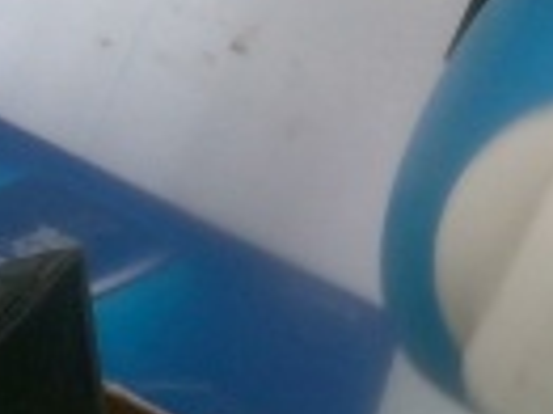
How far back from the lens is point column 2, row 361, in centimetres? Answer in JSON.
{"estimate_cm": 8.3}
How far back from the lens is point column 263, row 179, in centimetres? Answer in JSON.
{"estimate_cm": 40.6}
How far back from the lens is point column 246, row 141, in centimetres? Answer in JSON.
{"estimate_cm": 40.4}
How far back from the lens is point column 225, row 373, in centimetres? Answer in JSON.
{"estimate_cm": 28.8}
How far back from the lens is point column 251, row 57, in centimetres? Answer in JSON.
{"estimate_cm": 39.6}
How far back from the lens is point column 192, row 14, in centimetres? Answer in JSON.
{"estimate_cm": 39.8}
